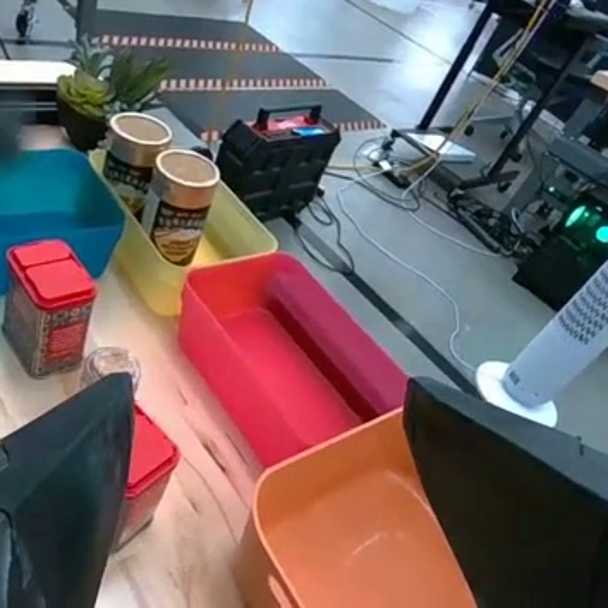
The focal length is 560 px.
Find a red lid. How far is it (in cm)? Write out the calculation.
Position in the image: (60, 284)
Opposite edges: (25, 290), (74, 258)
Apparent size = √((74 - 25)² + (290 - 258)²) = 59 px
Real size ≈ 4.3 cm
Distance from the camera = focal length × real size / apparent size = 560 × 4.3 / 59 = 40.8 cm
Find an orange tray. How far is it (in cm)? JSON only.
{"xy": [342, 548], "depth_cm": 39.0}
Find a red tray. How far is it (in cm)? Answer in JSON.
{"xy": [304, 378], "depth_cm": 50.4}
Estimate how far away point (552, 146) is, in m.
2.668
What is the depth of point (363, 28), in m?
5.103
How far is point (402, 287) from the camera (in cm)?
234.5
